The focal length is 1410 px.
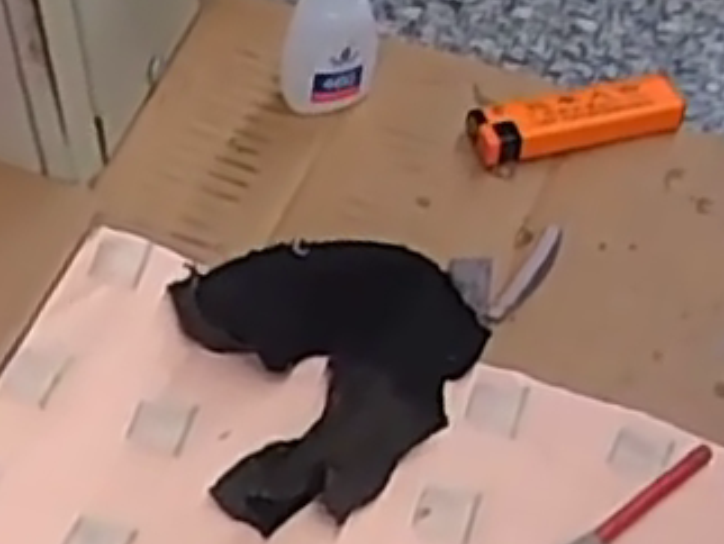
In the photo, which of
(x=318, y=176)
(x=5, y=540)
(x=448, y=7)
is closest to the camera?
(x=5, y=540)

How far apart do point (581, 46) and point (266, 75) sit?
0.124 m

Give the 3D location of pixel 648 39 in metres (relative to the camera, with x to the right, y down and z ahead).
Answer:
(0.114, -0.093, 0.551)

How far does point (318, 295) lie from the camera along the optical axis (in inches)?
17.65

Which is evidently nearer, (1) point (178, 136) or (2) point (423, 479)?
(2) point (423, 479)

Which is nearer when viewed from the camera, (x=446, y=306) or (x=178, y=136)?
(x=446, y=306)

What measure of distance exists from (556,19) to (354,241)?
149 mm

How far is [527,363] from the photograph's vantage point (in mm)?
448

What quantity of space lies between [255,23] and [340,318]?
0.151 m

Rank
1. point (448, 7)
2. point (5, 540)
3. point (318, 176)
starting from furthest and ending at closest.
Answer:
point (448, 7) → point (318, 176) → point (5, 540)

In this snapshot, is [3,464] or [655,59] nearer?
[3,464]

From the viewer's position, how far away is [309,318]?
17.57 inches

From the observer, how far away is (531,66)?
53.7cm

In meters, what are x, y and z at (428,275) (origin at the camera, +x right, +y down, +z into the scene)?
(0.021, 0.001, 0.449)

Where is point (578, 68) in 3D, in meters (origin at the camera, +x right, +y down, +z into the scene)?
(0.084, -0.079, 0.540)

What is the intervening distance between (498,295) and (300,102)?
4.34 inches

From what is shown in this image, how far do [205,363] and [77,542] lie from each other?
6.7 cm

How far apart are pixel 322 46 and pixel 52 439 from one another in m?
0.162

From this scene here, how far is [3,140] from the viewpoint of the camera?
18.34 inches

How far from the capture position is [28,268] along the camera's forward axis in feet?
1.492

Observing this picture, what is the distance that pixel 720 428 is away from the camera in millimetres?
436

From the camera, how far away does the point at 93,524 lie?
415mm

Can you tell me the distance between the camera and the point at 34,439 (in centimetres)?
42.7
